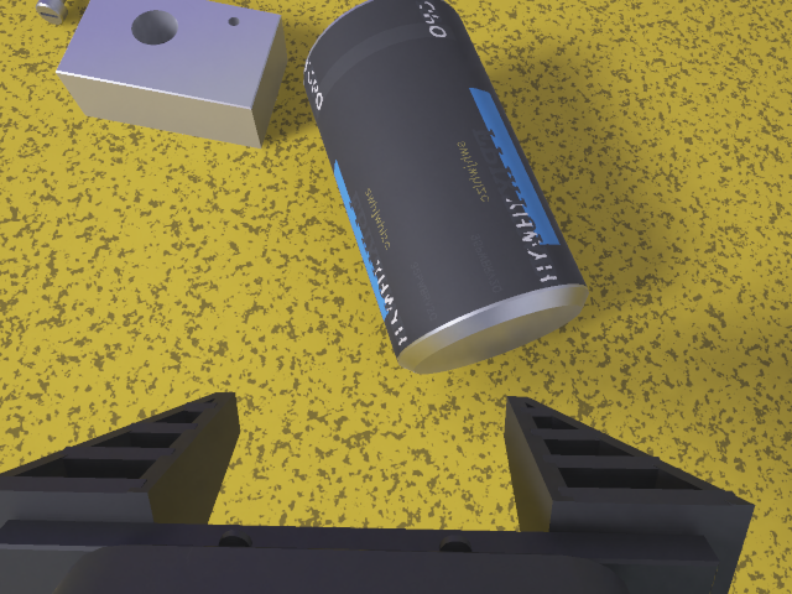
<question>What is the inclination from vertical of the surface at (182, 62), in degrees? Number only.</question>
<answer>90</answer>
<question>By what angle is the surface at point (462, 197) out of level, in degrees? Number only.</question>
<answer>7</answer>
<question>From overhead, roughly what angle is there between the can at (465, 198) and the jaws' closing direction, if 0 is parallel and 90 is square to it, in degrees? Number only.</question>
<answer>70</answer>
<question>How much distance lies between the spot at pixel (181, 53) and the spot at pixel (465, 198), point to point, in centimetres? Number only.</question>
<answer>14</answer>
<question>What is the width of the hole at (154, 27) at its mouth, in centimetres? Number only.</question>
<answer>2</answer>
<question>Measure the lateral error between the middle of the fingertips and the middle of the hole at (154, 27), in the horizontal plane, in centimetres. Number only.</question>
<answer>18</answer>
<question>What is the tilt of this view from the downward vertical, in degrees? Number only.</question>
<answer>20</answer>
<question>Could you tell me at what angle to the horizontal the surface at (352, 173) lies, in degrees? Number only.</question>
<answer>65</answer>
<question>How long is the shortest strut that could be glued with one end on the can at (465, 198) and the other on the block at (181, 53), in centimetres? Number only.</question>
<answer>2</answer>
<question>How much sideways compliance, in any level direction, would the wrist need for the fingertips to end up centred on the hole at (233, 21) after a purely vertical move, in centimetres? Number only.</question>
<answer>17</answer>
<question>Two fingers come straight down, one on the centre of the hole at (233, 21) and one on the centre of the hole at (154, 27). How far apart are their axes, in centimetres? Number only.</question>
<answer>3</answer>
